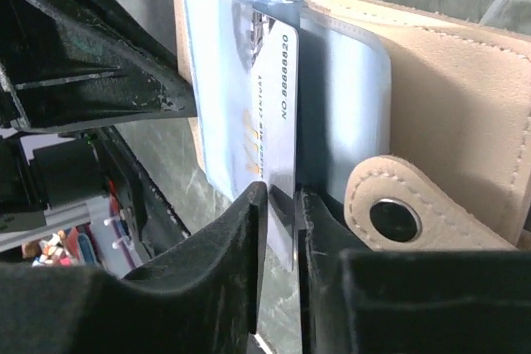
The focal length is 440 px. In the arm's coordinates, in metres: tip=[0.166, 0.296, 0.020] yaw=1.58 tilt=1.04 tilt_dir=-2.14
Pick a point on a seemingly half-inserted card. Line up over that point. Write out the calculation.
Seemingly half-inserted card: at (272, 100)
Going straight down, the gripper lands at: (311, 182)
Gap right in the picture ~ 0.004 m
Gap up in the picture ~ 0.035 m
Picture right, in the arm's axes = (cos(yaw), sin(yaw)) = (cos(1.58), sin(1.58)) = (-0.009, 1.000)
Picture up, in the arm's axes = (-sin(yaw), cos(yaw)) = (-1.000, -0.009)
Move = gap right * picture right + gap up * picture up = 0.004 * (-0.009, 1.000) + 0.035 * (-1.000, -0.009) = (-0.035, 0.004) m
New position = tip + move = (0.166, 0.296) + (-0.035, 0.004) = (0.131, 0.300) m
Length of the move = sqrt((-0.035)**2 + 0.004**2) = 0.035 m
Lined up to begin with (within 0.02 m)? 0.035 >= 0.02, so no
